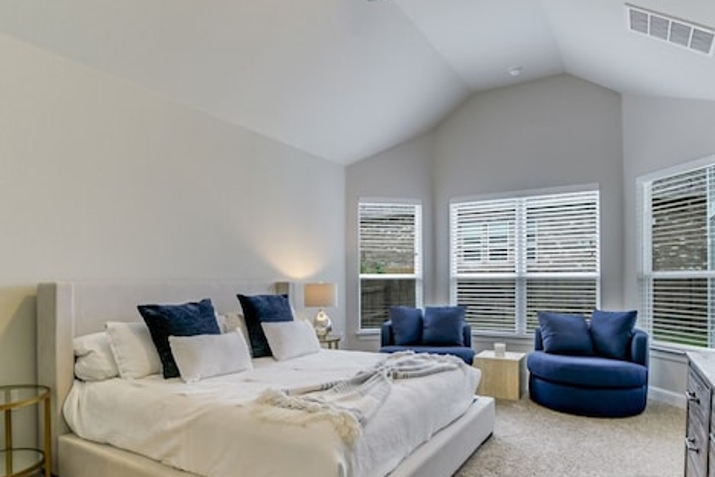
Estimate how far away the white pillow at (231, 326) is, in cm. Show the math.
Edge pixels: (238, 313), (250, 354)
Physical size ~ 35.3 cm
Apparent size = sqrt((250 - 238)**2 + (354 - 313)**2) = 43 px
Focal length ~ 460 px
Depth = focal length * physical size / apparent size = 460 * 35.3 / 43 = 377.6 cm
